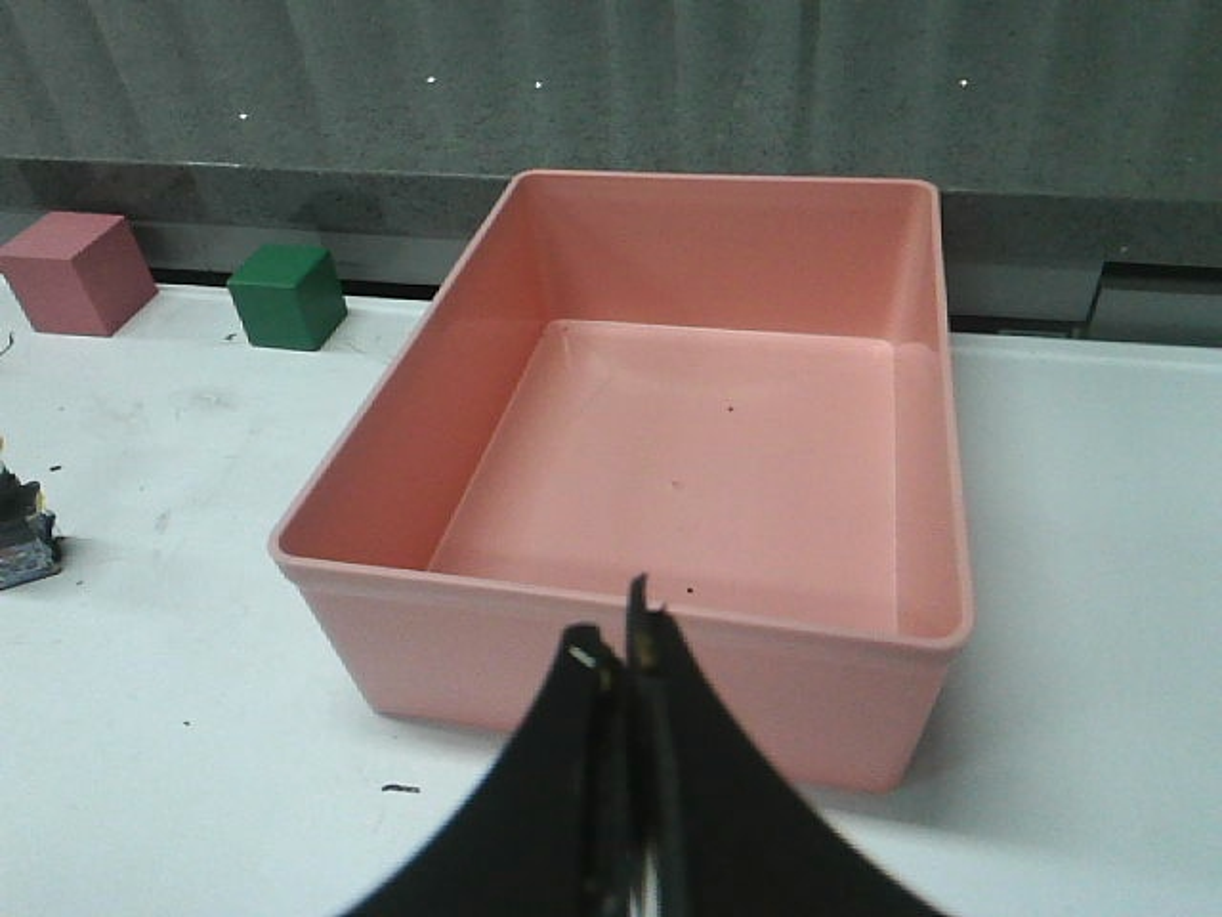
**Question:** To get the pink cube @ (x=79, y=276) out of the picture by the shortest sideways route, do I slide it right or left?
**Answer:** left

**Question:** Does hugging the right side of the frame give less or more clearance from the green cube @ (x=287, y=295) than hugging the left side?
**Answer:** more

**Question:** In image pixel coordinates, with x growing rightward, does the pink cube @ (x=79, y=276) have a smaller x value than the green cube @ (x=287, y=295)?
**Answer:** yes

